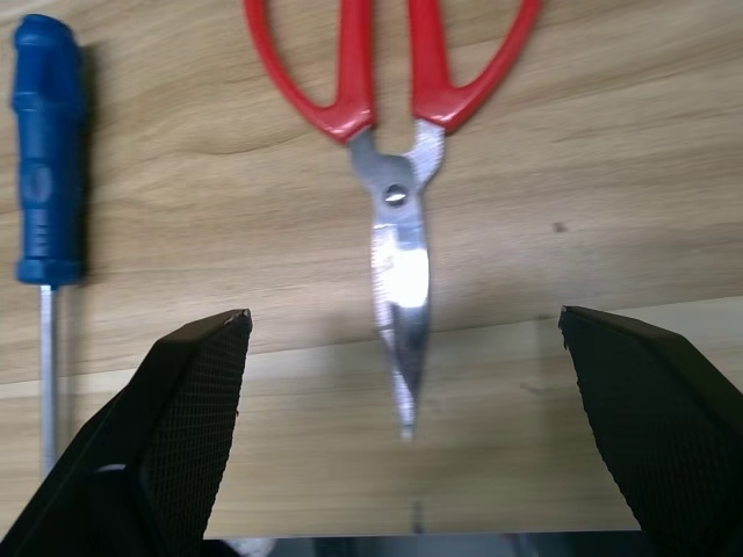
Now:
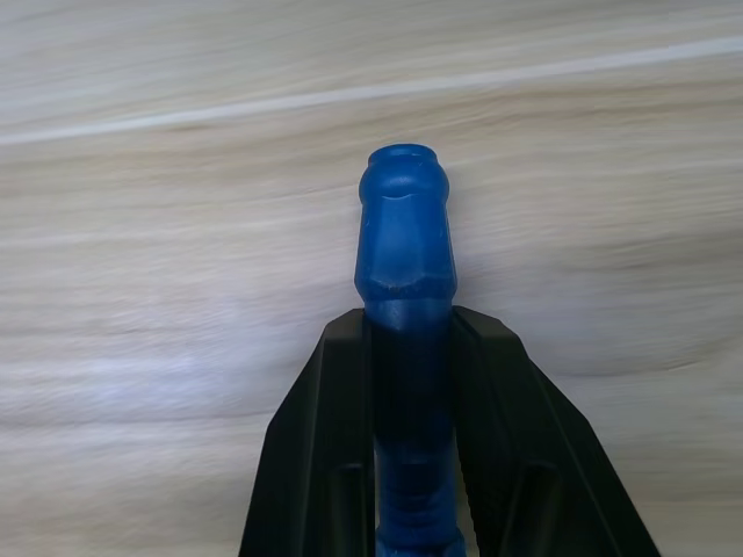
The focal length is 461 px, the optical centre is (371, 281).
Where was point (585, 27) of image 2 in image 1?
out of view
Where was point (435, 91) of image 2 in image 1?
out of view
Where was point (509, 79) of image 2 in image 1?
out of view
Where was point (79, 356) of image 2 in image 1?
out of view
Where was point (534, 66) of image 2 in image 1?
out of view
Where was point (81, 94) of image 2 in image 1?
out of view
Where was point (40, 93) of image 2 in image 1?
out of view
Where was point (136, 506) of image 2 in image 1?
out of view
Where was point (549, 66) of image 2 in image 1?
out of view
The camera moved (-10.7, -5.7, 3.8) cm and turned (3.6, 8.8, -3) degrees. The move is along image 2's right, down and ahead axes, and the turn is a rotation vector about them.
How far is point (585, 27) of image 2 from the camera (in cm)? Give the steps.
Match in image 1: out of view, so can't triangulate
Estimated depth ≈ 11.5 cm
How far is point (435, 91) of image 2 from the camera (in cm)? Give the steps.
Match in image 1: out of view, so can't triangulate
Estimated depth ≈ 11.5 cm
